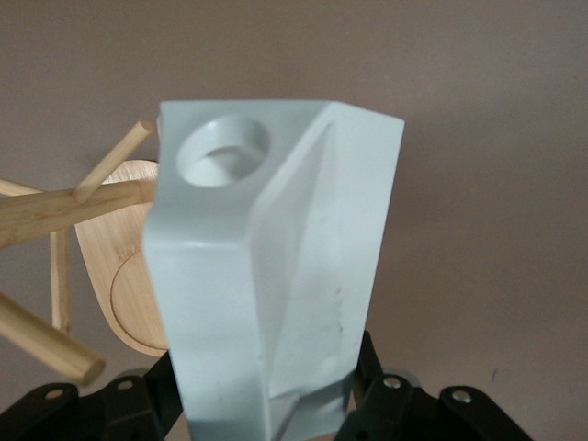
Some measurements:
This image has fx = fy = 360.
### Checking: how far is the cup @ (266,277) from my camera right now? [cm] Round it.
Its depth is about 9 centimetres.

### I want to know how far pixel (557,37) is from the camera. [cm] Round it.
Depth: 40 centimetres.

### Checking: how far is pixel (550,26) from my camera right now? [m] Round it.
0.40 metres.

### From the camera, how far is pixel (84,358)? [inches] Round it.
It's about 4 inches away.

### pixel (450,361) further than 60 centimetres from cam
No

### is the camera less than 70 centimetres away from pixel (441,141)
Yes

